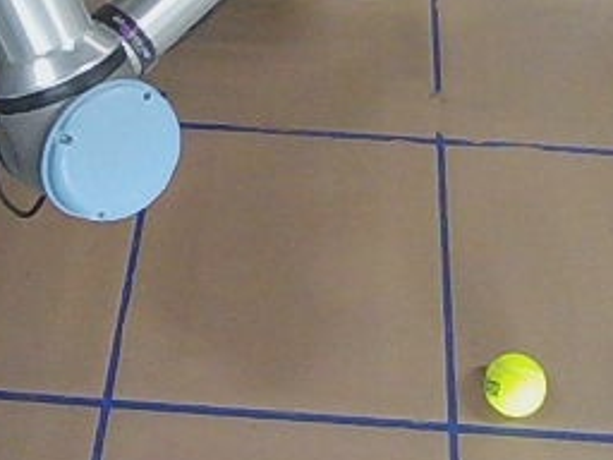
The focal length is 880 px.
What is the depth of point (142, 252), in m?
1.14
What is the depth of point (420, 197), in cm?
118.7
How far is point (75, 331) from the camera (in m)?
1.07
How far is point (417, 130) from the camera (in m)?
1.25
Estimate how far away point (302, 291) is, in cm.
110.6
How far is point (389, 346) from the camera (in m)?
1.06
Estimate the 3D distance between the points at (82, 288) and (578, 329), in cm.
61.4
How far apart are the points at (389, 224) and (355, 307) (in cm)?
12.9
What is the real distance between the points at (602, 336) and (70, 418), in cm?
63.9
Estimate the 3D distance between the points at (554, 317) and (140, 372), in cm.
50.8
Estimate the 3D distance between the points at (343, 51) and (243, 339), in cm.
48.3
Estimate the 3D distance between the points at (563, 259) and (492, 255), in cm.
9.2
